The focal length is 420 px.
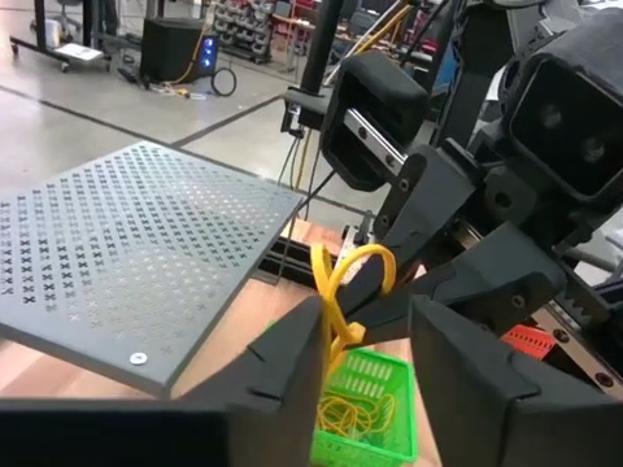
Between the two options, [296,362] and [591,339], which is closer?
[296,362]

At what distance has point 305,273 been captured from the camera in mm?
572

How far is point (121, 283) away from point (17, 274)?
0.063 m

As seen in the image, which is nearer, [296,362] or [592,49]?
[296,362]

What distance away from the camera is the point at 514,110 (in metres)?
0.140

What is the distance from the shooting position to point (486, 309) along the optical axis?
0.140 metres

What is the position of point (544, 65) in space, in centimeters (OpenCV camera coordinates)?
(7.2, -5.2, 12.7)

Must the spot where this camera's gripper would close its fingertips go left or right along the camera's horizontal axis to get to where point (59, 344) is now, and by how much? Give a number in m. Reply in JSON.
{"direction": "left", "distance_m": 0.161}

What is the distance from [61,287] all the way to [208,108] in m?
3.739

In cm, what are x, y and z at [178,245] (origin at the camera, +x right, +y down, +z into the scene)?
(-11.1, 1.0, 35.7)

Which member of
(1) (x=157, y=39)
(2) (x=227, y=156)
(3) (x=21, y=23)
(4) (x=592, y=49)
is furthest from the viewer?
(3) (x=21, y=23)

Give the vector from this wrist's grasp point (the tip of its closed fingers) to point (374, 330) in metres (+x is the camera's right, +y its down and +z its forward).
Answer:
(0.006, 0.012, 0.029)

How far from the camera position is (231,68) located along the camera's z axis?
16.578 feet

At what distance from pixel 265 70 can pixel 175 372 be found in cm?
544.3

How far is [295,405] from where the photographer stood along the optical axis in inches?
2.58

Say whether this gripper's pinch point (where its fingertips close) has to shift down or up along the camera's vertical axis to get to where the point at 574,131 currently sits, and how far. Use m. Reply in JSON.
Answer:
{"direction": "up", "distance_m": 0.052}

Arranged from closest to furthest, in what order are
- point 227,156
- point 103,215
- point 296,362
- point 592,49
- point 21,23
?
point 296,362, point 592,49, point 103,215, point 227,156, point 21,23

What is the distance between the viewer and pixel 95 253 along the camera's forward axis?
0.323 metres

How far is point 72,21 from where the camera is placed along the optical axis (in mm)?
4094

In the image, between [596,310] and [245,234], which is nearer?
[596,310]

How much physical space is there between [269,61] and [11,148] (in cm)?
362.3

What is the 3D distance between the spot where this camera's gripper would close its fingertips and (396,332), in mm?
35

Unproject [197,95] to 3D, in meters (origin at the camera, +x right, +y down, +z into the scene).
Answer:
(-1.057, -1.291, 3.983)

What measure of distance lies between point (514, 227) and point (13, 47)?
4.868 m

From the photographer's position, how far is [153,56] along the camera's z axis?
12.287 feet

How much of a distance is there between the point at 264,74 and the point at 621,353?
5.446m

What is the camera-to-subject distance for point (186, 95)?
3.883 m
